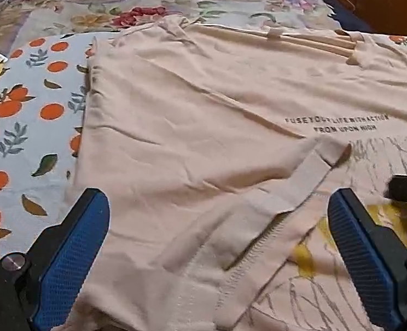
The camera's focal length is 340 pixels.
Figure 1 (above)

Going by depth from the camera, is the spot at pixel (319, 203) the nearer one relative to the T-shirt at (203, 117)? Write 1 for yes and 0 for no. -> 1
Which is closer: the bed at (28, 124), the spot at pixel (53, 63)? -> the bed at (28, 124)
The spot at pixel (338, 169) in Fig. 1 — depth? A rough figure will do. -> 226 millimeters
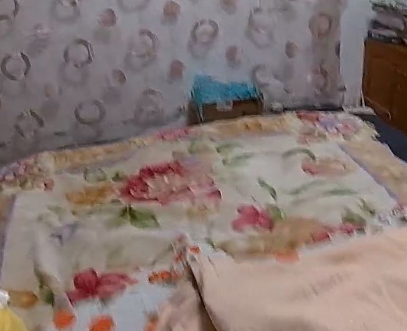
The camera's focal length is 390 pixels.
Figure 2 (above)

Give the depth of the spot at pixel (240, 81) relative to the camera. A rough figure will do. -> 2014 millimeters
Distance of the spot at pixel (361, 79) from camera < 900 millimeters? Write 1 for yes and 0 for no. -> 0
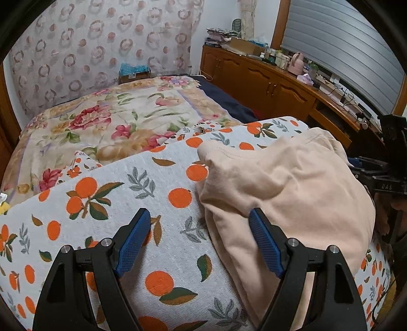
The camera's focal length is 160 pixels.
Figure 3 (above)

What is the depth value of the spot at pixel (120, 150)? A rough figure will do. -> 501 millimeters
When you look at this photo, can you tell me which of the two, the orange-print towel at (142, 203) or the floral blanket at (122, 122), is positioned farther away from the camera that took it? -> the floral blanket
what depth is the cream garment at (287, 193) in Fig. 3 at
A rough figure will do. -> 112 millimeters
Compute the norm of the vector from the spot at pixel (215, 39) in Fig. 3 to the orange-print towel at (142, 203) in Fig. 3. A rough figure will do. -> 1998 millimeters
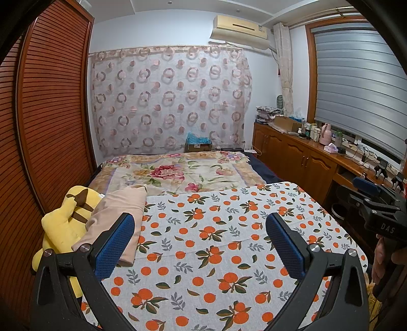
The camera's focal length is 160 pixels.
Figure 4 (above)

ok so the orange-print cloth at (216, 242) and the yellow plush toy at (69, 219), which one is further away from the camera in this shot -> the yellow plush toy
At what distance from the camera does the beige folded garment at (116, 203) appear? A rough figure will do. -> 364 millimeters
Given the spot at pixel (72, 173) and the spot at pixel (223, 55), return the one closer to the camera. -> the spot at pixel (72, 173)
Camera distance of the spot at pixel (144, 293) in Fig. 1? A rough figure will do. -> 146 millimeters
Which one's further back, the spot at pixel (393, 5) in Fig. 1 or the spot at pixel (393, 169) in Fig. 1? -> the spot at pixel (393, 5) in Fig. 1
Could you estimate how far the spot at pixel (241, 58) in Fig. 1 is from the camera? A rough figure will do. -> 320 millimeters
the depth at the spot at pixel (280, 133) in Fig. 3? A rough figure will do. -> 225 millimeters
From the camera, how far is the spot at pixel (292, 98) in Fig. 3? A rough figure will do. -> 952 millimeters
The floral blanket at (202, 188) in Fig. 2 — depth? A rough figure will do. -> 986 millimeters
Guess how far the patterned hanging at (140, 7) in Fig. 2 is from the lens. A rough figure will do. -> 1770 millimeters
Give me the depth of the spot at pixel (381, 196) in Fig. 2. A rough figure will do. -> 885 millimeters
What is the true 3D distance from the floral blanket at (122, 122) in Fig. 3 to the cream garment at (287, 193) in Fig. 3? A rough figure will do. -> 702 millimeters
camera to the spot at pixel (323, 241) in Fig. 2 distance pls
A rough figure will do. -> 728 millimeters
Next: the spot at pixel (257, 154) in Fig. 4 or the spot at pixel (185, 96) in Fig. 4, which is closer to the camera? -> the spot at pixel (185, 96) in Fig. 4
